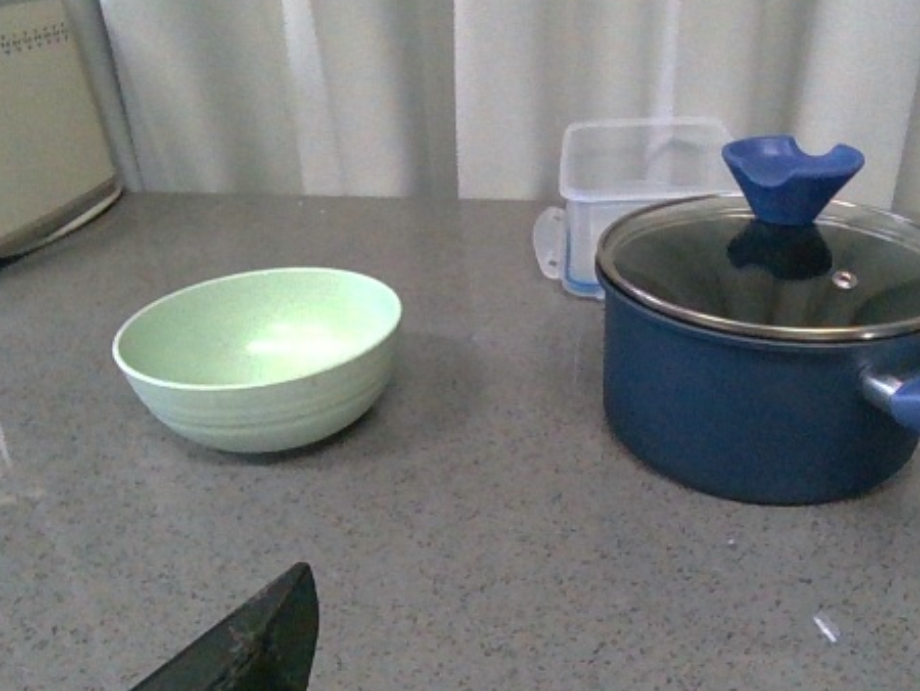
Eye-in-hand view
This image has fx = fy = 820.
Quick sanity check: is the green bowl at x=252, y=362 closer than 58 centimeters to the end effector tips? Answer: Yes.
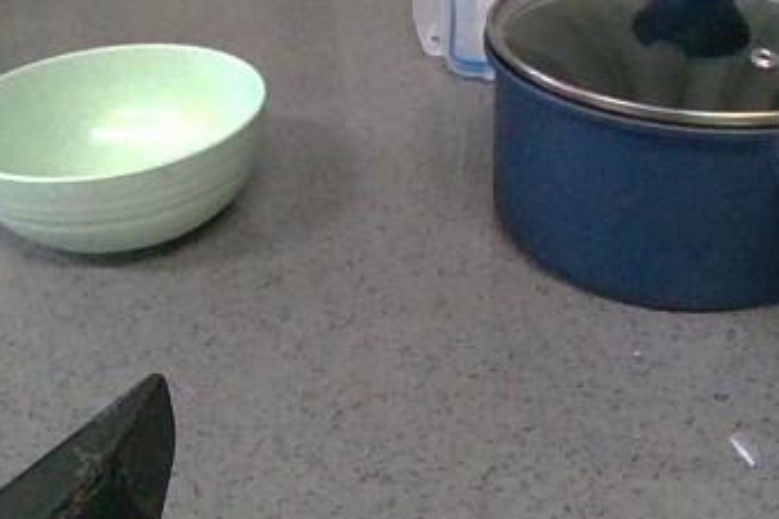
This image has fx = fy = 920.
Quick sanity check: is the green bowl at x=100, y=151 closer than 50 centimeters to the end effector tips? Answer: Yes.
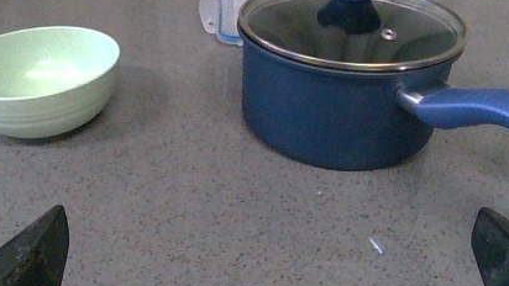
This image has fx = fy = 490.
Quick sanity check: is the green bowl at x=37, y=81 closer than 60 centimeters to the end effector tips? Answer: Yes.
